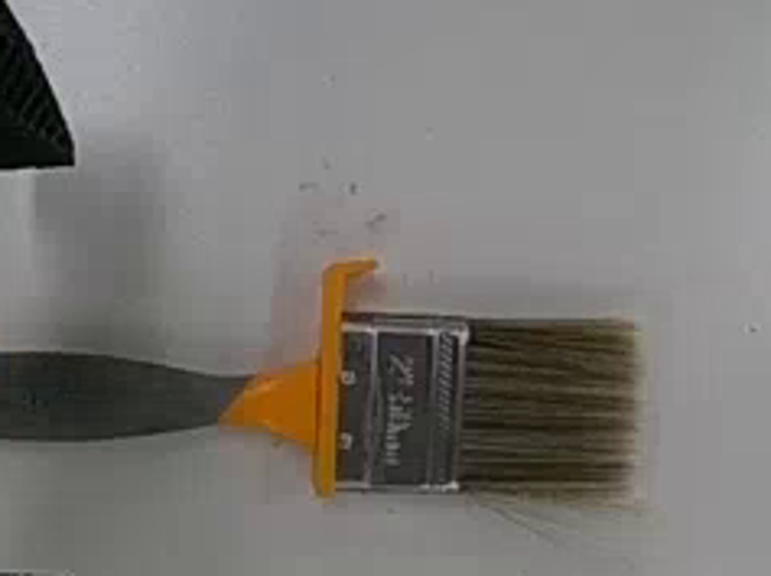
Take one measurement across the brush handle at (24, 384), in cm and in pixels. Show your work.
Real size: about 2.3 cm
Opposite edges: (24, 353), (24, 437)
Size in the image = 437 - 353 = 84 px
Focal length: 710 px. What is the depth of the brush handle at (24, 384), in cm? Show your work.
Distance = focal length * real size / size in the image = 710 * 2.3 / 84 = 19.4 cm
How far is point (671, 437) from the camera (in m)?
0.21
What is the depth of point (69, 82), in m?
0.19
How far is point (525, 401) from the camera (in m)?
0.20
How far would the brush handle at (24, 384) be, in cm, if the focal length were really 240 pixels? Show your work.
Distance = focal length * real size / size in the image = 240 * 2.3 / 84 = 6.6 cm
